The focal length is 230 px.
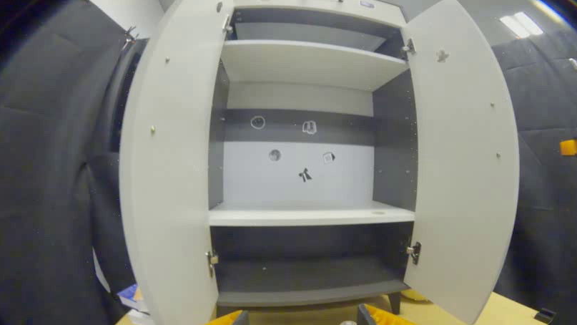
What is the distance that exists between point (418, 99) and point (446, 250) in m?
0.381

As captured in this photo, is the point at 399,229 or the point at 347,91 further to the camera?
the point at 347,91

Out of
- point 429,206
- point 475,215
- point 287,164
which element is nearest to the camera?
point 475,215

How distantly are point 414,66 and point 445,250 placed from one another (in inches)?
18.81

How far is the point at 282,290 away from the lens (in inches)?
18.72

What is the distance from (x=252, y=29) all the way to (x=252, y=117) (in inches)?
13.61

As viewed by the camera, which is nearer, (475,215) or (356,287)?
(475,215)

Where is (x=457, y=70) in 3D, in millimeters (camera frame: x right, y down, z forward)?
(306, -214, 309)

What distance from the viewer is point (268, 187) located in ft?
2.097

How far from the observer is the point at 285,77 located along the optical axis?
661 mm

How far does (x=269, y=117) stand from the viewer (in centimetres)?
65.4

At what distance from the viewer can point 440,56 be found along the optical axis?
348 mm

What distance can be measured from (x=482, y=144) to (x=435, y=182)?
15.8cm

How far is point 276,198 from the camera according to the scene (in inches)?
25.26

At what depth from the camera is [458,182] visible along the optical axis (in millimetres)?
323

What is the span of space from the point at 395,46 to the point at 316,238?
729 millimetres

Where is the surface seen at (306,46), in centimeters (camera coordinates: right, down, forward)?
(4.0, -32.6, 49.7)

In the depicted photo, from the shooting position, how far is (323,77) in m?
0.644

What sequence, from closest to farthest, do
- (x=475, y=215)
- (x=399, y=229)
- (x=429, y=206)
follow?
(x=475, y=215)
(x=429, y=206)
(x=399, y=229)

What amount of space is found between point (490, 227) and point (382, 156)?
42.3cm

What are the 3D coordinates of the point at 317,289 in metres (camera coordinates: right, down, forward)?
(0.072, 0.353, 0.480)

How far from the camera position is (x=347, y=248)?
2.298 ft
